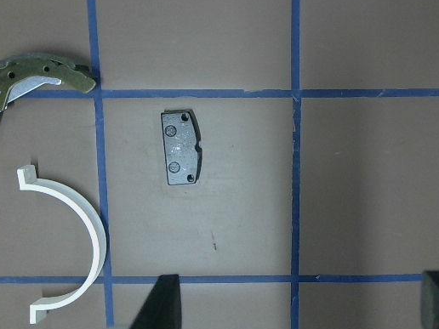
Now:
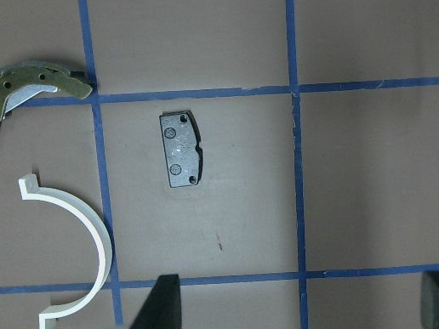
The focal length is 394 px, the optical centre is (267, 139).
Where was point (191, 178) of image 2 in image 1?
[189, 176]
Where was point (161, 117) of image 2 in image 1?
[162, 115]
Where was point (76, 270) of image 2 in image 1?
[70, 263]
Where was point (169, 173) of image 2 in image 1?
[168, 170]
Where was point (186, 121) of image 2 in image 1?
[187, 119]
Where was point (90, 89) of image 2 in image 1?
[93, 84]
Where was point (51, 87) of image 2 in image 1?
[55, 80]
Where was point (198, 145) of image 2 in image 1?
[198, 144]
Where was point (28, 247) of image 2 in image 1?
[23, 238]
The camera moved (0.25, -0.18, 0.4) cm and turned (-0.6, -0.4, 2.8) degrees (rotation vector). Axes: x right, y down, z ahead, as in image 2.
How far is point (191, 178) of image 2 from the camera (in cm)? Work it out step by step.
Match in image 1: (189, 176)
Lens distortion: small
Without the rotation = (189, 176) rotated by (0.6, 0.4, -2.8) degrees = (194, 175)
Shift in x = 194 - 191 = 3 px, too small to triangulate
Depth by eye ≈ 48.1 cm
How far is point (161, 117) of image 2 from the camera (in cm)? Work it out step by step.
Match in image 1: (162, 115)
Lens distortion: small
Without the rotation = (162, 115) rotated by (0.6, 0.4, -2.8) degrees = (164, 116)
Shift in x = 164 - 161 = 3 px, too small to triangulate
Depth by eye ≈ 47.3 cm
